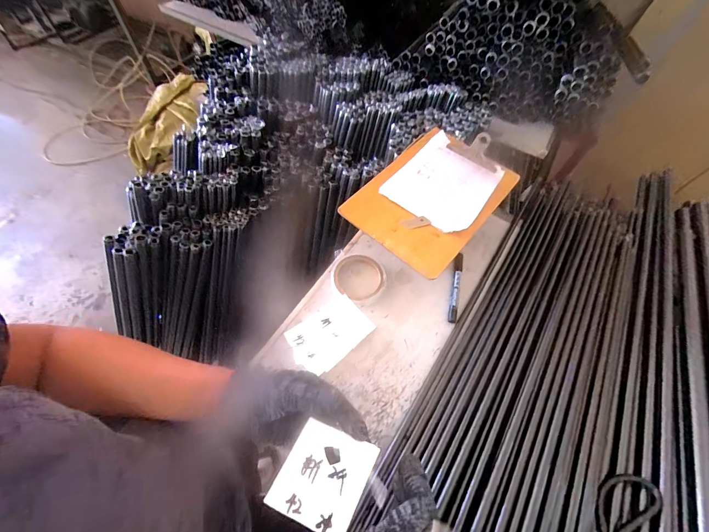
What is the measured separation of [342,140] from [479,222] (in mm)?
467

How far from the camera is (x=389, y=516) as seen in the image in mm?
275

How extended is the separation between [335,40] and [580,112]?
67.2 centimetres

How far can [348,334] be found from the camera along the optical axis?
0.512m

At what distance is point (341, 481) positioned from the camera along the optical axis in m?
0.294

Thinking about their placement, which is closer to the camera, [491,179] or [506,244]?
[491,179]

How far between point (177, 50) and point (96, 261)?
4.784ft

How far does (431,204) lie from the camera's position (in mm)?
511

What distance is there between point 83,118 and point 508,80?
233.5cm

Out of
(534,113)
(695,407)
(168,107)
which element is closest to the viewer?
(695,407)

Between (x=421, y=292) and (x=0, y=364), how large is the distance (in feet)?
1.663

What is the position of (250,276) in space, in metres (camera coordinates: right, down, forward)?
(-0.256, 0.027, 0.754)

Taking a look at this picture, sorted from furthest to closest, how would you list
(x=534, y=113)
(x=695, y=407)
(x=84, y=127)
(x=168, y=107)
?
(x=84, y=127)
(x=168, y=107)
(x=534, y=113)
(x=695, y=407)

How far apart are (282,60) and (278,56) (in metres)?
0.041

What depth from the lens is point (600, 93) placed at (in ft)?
2.270

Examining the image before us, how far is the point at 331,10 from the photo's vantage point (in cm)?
81.8

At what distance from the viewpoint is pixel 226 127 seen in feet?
2.613

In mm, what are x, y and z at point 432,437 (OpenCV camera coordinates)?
(112, 246, 438)

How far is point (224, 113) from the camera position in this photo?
829mm

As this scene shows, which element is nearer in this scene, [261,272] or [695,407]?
[695,407]

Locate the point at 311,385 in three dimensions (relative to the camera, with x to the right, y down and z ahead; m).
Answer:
(-0.046, 0.127, 0.326)

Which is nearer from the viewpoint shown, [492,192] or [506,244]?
[492,192]

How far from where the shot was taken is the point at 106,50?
1.834 m
